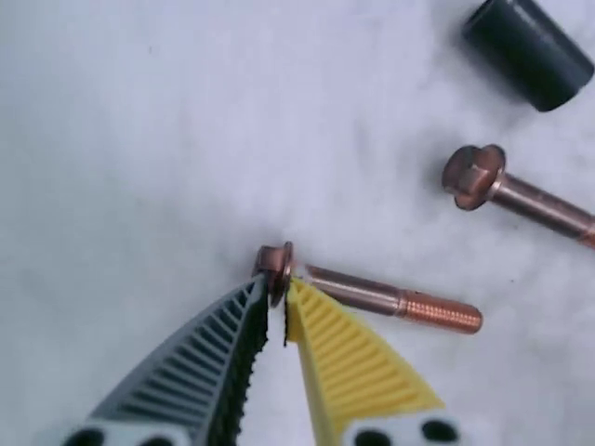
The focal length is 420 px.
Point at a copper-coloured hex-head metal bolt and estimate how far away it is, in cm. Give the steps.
Pixel: (474, 176)
Edge pixels: (445, 167), (576, 206)
Size in pixels = sqrt((576 - 445)^2 + (206 - 167)^2) = 137 px
Actual size: about 3.9 cm
Depth = focal length * actual size / size in pixels = 420 * 3.9 / 137 = 12.0 cm
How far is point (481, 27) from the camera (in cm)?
10.9
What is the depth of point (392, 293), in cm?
12.9
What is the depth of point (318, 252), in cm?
13.0
